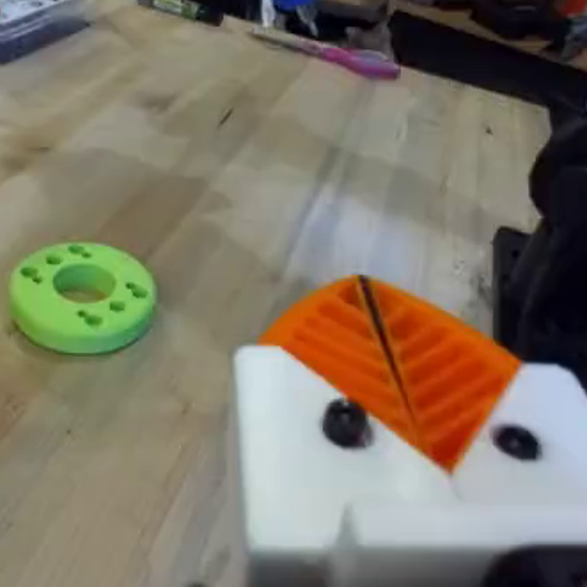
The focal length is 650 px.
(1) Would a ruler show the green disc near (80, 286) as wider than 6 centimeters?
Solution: Yes
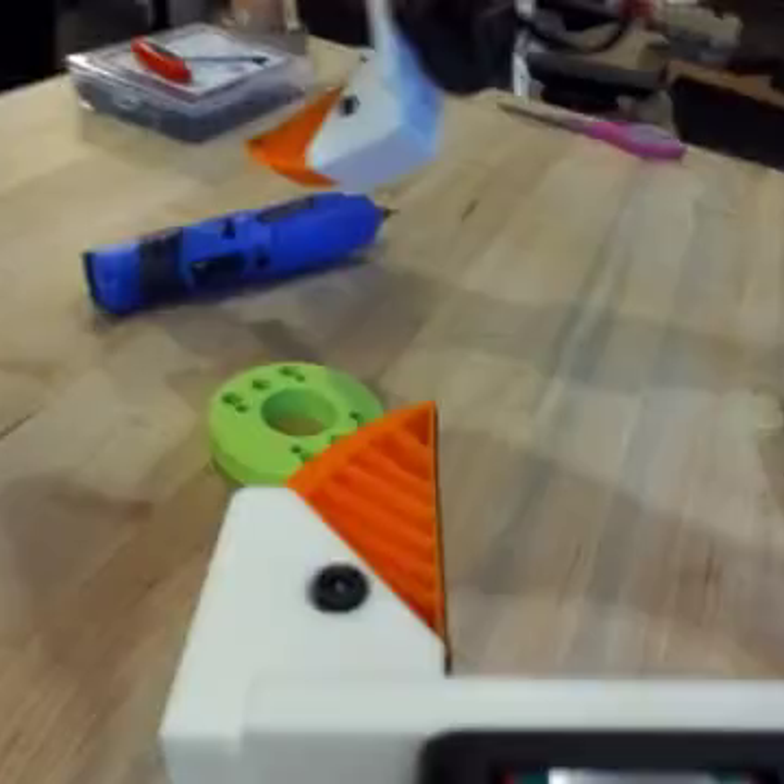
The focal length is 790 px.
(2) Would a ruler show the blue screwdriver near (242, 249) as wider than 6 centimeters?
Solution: No
